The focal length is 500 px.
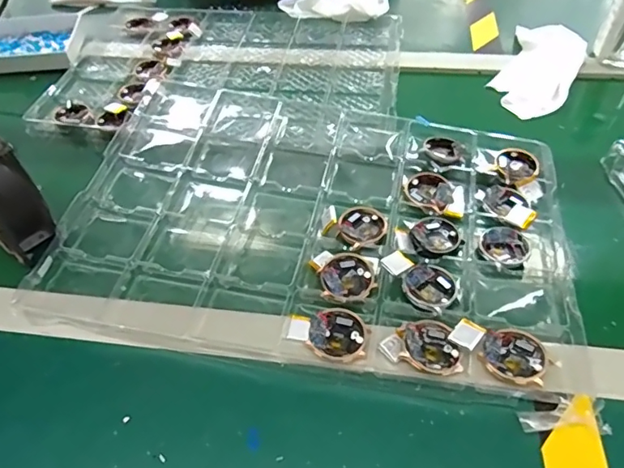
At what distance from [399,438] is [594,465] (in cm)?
12.2

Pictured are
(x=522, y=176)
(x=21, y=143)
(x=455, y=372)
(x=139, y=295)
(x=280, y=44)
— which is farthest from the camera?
(x=280, y=44)

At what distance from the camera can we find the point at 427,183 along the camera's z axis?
498 millimetres

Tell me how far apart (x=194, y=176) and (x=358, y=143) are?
0.585 ft

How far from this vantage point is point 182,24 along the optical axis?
753 mm

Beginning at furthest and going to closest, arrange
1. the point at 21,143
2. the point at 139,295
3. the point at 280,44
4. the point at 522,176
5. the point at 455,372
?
the point at 280,44 > the point at 21,143 > the point at 522,176 > the point at 139,295 > the point at 455,372

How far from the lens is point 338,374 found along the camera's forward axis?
36.8cm

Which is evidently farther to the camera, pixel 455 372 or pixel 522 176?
pixel 522 176

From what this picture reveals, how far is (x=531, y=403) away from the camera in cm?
34.7

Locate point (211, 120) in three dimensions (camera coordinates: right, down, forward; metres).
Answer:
(-0.110, -0.124, 0.547)

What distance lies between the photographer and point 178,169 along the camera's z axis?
49.8cm

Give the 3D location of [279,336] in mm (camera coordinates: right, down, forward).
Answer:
(-25, 79, 387)

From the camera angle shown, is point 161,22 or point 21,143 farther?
point 161,22

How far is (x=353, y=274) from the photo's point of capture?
1.408 ft

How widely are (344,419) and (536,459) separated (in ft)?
0.42

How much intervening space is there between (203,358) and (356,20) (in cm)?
57.2

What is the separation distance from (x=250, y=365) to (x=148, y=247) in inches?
6.22

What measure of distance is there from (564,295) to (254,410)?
264mm

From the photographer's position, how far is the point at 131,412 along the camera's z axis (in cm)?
35.8

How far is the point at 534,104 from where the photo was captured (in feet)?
1.98

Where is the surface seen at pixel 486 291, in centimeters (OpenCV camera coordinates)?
(14.7, 4.9, 42.1)

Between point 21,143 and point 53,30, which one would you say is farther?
point 53,30

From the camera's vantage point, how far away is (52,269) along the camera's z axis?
0.44 metres
